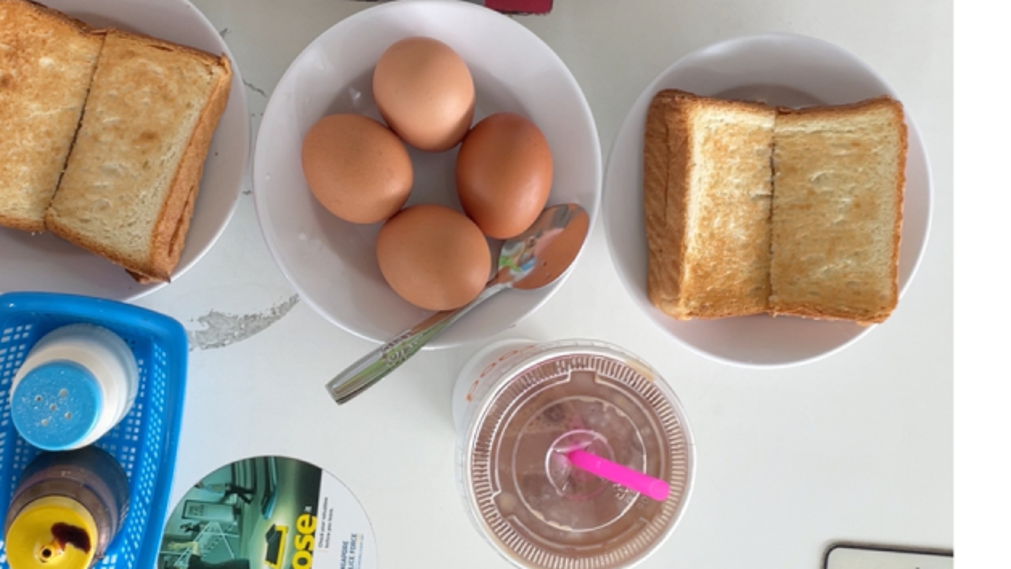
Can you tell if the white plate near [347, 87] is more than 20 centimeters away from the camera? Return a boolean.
true
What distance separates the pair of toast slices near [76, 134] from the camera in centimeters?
roughly 44.3 centimeters
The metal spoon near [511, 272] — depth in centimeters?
roughly 44.1 centimeters
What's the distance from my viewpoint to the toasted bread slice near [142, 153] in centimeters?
roughly 43.5 centimeters
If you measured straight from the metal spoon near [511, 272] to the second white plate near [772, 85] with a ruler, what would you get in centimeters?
roughly 16.9 centimeters
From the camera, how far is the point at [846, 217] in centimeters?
roughly 45.2 centimeters
